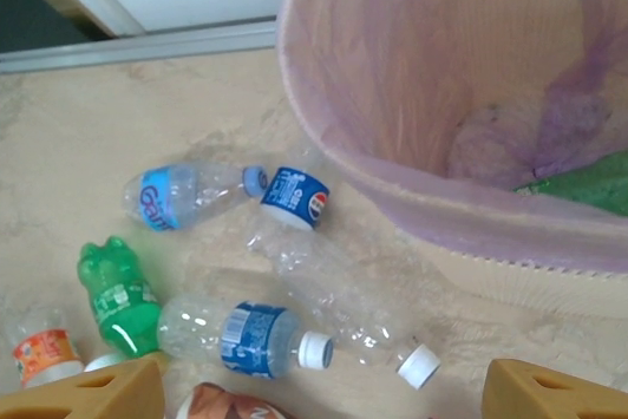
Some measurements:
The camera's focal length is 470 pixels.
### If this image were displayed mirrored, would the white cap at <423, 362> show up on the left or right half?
left

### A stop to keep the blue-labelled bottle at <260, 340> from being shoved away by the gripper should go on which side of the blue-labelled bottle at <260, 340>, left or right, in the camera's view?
left

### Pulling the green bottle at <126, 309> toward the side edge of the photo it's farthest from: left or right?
right

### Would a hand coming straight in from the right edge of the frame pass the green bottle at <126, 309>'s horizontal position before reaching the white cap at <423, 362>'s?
no

